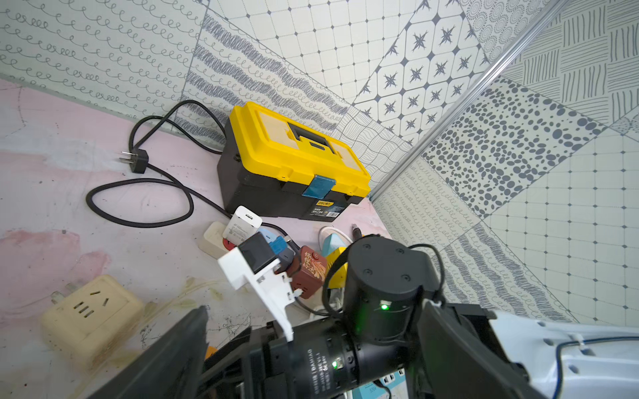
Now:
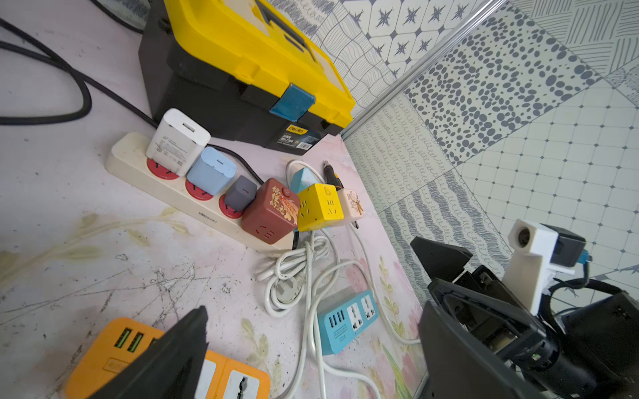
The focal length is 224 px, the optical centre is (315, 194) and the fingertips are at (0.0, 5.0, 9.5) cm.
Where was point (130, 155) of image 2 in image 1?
[213, 237]
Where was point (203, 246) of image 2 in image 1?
[256, 300]
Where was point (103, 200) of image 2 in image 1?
[197, 268]
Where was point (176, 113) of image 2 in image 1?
[242, 208]
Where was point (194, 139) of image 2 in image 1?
[252, 224]
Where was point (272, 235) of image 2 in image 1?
[306, 291]
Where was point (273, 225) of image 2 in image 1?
[306, 282]
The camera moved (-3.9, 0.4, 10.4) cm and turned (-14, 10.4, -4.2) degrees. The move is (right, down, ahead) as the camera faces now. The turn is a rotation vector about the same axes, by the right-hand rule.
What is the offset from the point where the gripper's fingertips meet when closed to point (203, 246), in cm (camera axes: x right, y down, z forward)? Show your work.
Same point in image 1: (256, 300)
Lens distortion: small
Corrected for the turn = (256, 300) rotated by (14, -10.4, 4.2) degrees = (211, 238)
Parallax in x = 211 - 203 = 8 px, too small to triangulate
Depth by eye ≈ 28.6 cm
Right of the camera ≈ -14.2 cm
Down from the camera ≈ 6.3 cm
Offset = (right, down, depth) - fingertips = (-14.2, 6.3, 28.6) - (0.0, 5.0, 9.5) = (-14.2, 1.3, 19.1) cm
Between the fingers? no
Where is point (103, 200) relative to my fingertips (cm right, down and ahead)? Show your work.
Same point in image 1: (197, 268)
Lens distortion: small
Corrected for the turn = (197, 268) rotated by (14, -10.4, 4.2) degrees = (143, 205)
Parallax in x = 143 - 103 = 40 px
Pixels from centre = 143 - 315 = -172 px
Depth = (focal length * move right - pixels from centre * move ahead) / parallax = (224 * (-3.9) - (-172) * 10.4) / 40 = (-873.6 - (-1788.8)) / 40 = 915.2 / 40 = 22.9 cm
Right of the camera = (x - centre x) * depth / focal length = (103 - 315) * 22.9 / 224 = -21.7 cm
Down from the camera = (y - centre y) * depth / focal length = (200 - 194) * 22.9 / 224 = 0.6 cm
Offset = (right, down, depth) - fingertips = (-21.7, 0.6, 22.9) - (0.0, 5.0, 9.5) = (-21.7, -4.4, 13.4) cm
Between the fingers? no
